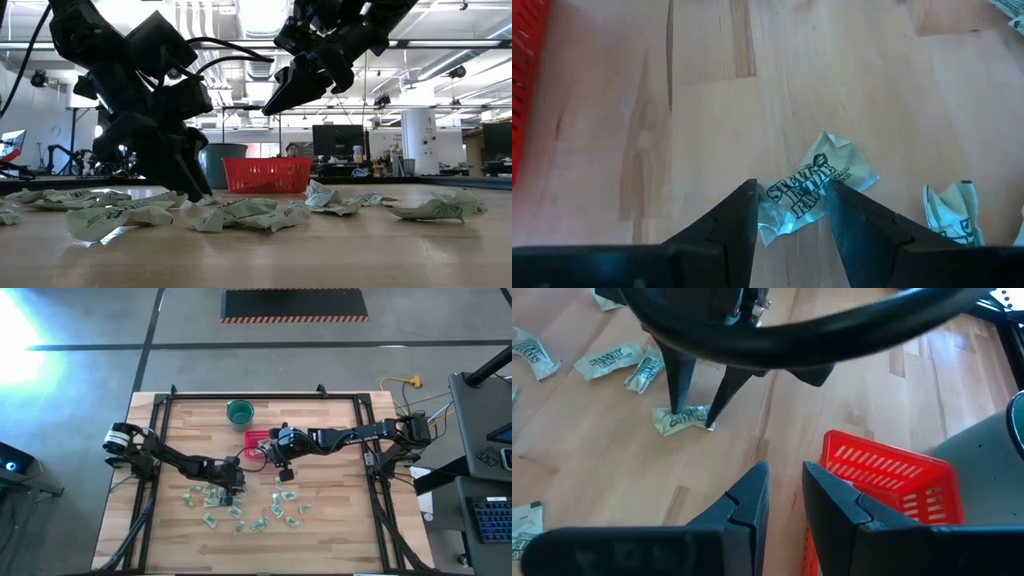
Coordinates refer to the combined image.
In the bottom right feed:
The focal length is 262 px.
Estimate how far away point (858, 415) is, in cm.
28.9
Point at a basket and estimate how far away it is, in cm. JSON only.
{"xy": [888, 476], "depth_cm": 23.0}
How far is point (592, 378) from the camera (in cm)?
23.5
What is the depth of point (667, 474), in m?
0.216
